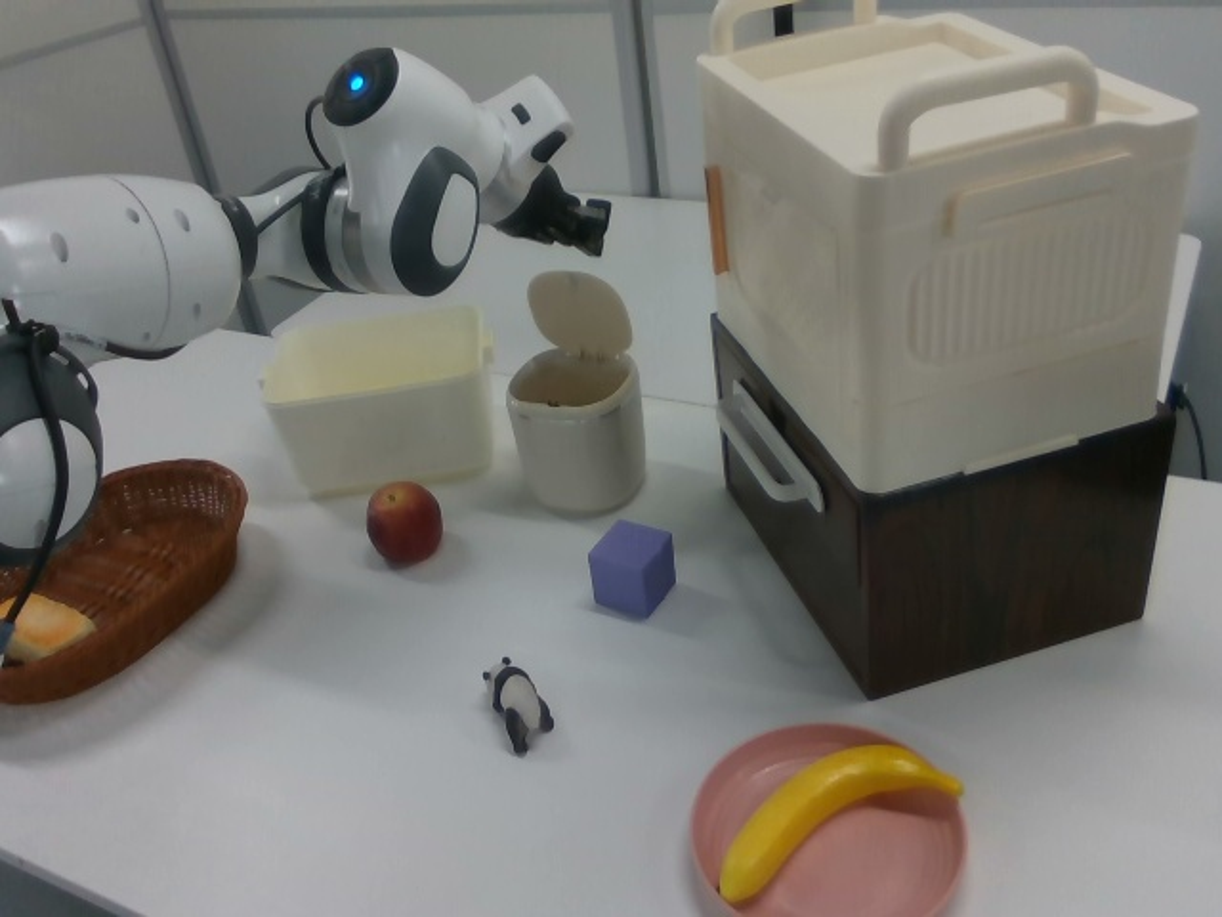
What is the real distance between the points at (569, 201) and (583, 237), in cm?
6.7
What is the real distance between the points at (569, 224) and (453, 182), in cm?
21.0
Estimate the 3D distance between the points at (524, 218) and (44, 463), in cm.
53.3
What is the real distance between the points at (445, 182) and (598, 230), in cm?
22.9
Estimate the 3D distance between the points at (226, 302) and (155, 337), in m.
0.049
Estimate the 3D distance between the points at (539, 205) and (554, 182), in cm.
2.9
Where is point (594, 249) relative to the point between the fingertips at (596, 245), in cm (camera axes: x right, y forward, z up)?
-0.2, -1.6, -0.7
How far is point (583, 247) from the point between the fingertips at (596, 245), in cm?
2.9
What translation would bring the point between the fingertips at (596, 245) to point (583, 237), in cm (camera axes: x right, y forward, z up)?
-1.2, -5.0, -0.2
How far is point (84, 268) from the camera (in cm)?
63.8
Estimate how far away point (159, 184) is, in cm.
69.7
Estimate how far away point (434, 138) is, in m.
0.880
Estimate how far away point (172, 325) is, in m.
0.693
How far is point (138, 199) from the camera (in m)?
0.681
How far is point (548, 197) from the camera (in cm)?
102.5
